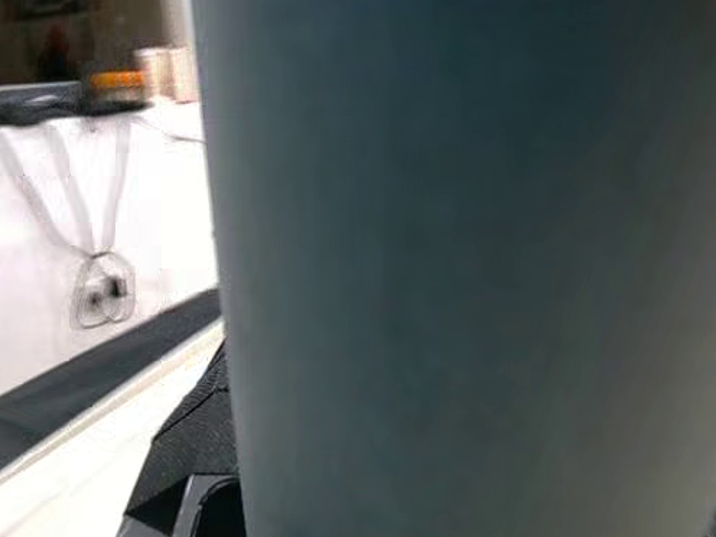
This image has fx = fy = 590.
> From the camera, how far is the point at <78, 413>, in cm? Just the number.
46.1
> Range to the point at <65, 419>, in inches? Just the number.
17.8
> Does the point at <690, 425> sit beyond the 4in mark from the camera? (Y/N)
N
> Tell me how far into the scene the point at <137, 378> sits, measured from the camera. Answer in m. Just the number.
0.502
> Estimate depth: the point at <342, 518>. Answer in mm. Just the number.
58
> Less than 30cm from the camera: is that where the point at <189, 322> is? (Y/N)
N
